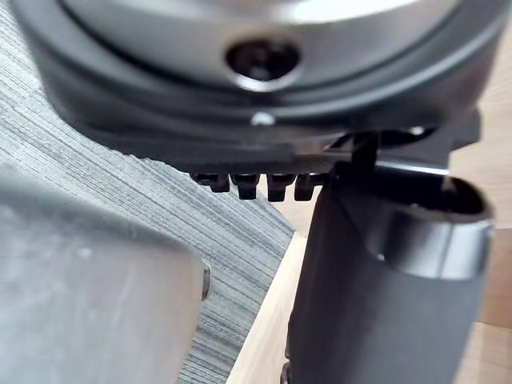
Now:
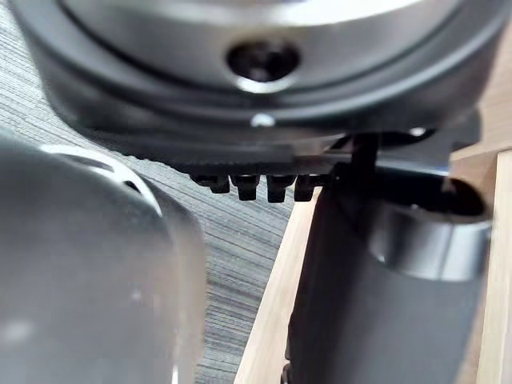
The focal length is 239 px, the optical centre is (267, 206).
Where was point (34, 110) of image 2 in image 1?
[26, 100]
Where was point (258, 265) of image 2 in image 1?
[242, 307]
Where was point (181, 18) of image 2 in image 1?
moved
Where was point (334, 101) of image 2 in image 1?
moved
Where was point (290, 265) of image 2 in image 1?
[278, 312]
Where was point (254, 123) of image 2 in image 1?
moved
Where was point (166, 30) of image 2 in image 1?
moved
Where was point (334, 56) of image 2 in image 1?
moved
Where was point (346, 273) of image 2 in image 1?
on the gripper
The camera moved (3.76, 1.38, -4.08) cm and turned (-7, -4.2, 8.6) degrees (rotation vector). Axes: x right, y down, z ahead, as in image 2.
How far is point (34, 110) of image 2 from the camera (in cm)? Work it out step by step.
In image 1: (26, 100)
Lens distortion: too large to triangulate
Estimated depth ≈ 45.1 cm
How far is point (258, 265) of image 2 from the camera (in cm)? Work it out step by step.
In image 1: (242, 307)
Lens distortion: small
Corrected for the turn = (242, 307) rotated by (7, 4.2, -8.6) degrees = (273, 275)
Disparity in x = 273 - 258 = 15 px
Pixels from centre = 273 - 267 = 6 px
Depth = (focal length × move right - pixels from centre × move ahead) / disparity = (239 × 3.76 - 6 × (-4.08)) / 15 = (898.64 - (-24.48)) / 15 = 923.12 / 15 = 61.5 cm
